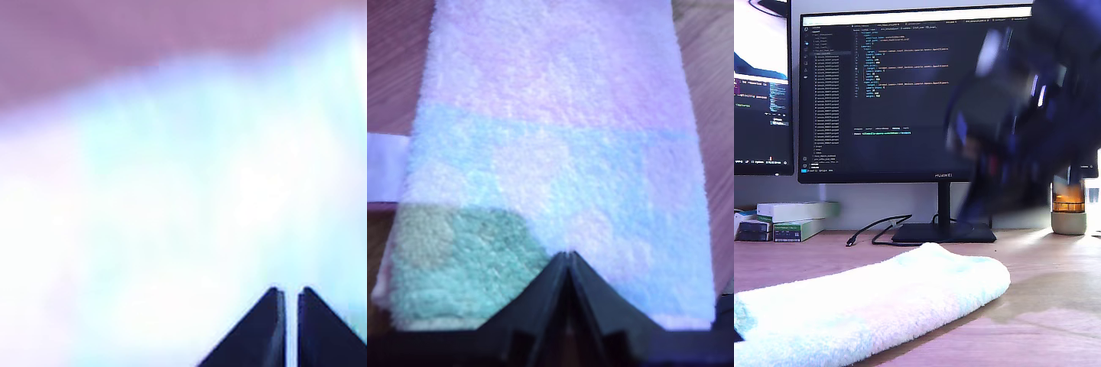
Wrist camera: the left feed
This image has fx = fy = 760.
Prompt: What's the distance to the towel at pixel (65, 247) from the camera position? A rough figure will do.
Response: about 208 mm

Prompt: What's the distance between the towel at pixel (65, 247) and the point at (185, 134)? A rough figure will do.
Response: about 44 mm

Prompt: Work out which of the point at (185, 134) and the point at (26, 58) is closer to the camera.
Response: the point at (185, 134)

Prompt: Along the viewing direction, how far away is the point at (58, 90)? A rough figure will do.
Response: about 236 mm

